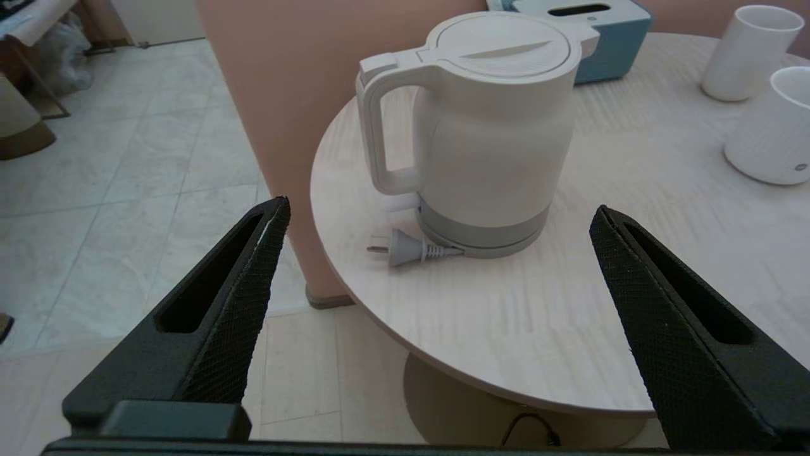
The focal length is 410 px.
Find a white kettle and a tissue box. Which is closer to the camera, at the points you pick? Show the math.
White kettle: at (493, 67), depth ~ 29.5 cm
Tissue box: at (620, 19), depth ~ 54.6 cm
Depths: 29.5 < 54.6
Closer to the camera: white kettle
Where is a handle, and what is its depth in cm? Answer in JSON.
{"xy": [389, 70], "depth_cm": 29.7}
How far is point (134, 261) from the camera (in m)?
1.447
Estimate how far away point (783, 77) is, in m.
0.450
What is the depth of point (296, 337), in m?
1.233
